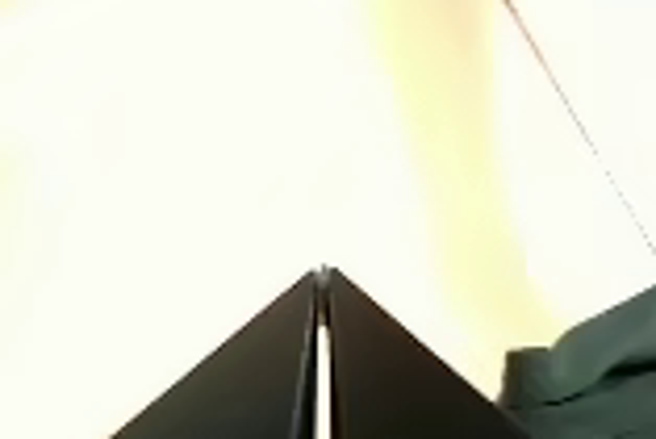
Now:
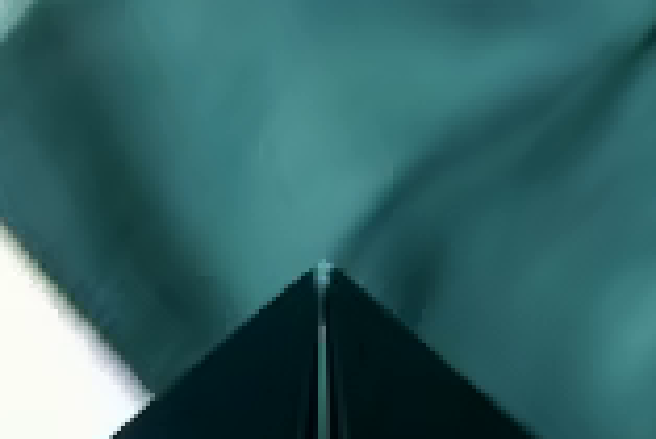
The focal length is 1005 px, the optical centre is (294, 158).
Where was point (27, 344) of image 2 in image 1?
out of view
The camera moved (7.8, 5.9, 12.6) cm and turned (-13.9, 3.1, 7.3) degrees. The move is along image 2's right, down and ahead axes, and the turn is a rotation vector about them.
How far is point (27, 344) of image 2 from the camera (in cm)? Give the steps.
Match in image 1: out of view, so can't triangulate
Estimated depth ≈ 32.2 cm
